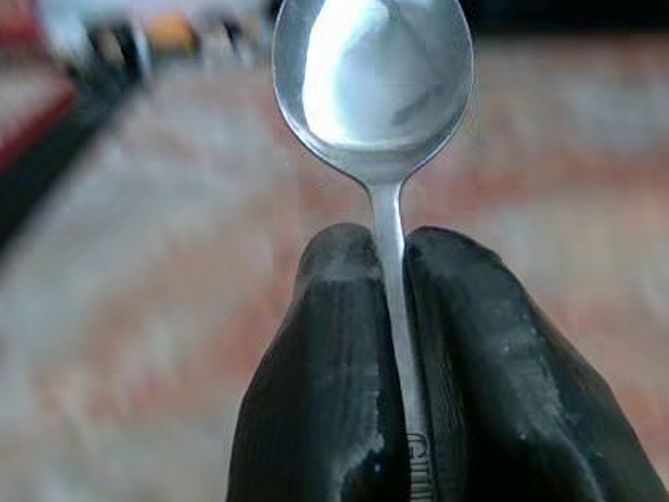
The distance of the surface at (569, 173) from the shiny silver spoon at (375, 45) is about 34.7 centimetres.
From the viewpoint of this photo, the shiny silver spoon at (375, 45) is 12.3 centimetres away.
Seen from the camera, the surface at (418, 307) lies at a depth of 8.2 centimetres.
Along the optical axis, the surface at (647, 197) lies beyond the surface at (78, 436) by 15.6 centimetres.
